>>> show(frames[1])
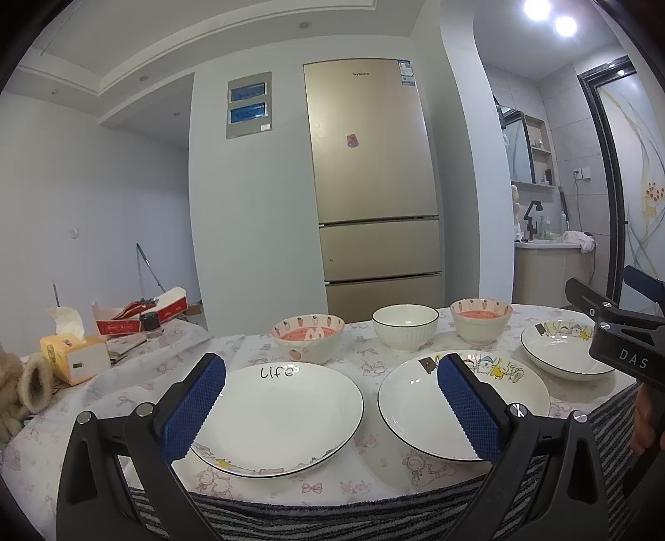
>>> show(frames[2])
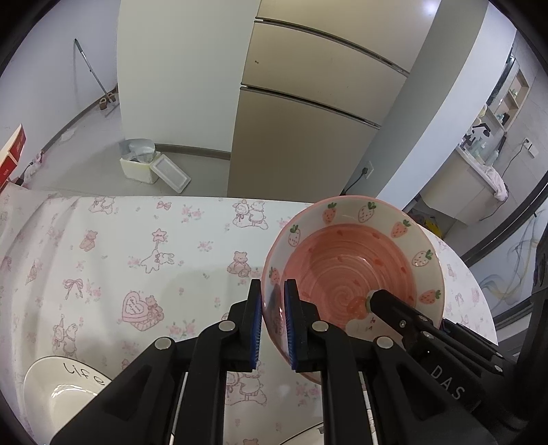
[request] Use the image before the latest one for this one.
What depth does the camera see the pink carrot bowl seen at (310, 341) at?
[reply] 14.4 inches.
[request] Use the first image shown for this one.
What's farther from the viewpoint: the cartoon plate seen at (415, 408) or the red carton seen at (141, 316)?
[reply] The red carton.
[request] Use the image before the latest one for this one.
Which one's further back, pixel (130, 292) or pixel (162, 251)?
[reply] Pixel (162, 251).
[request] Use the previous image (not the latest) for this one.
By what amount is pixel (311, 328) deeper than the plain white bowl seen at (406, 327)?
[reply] 3.9 inches.
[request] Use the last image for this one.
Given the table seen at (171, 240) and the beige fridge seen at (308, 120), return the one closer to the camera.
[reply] The table.
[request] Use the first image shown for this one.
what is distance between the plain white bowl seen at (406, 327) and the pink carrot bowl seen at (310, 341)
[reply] 5.8 inches.
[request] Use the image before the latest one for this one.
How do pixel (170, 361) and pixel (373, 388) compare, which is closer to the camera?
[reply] Pixel (373, 388).
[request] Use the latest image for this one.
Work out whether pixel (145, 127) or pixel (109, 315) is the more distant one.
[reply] Pixel (145, 127).
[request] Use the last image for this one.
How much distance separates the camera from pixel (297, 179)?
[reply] 35.3 inches.
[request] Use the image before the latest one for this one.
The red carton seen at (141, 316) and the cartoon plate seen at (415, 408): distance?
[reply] 19.1 inches.
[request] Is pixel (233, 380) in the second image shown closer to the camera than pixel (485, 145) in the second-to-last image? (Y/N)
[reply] Y.
